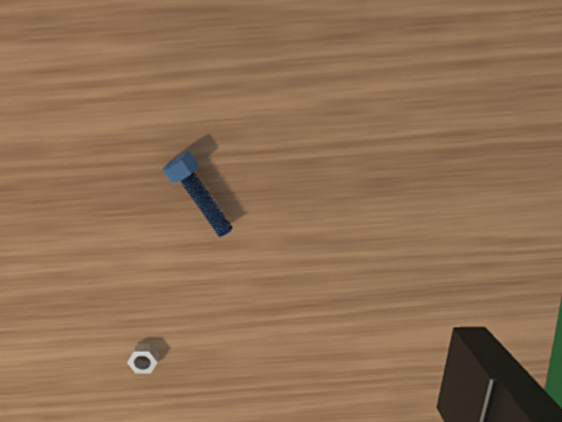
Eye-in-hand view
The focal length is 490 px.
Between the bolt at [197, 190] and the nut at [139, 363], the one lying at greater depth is the nut.
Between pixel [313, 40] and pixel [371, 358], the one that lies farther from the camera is pixel [371, 358].
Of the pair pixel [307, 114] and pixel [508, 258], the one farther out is pixel [508, 258].
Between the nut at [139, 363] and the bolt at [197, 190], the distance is 12.3cm.
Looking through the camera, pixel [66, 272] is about 27.9cm away.
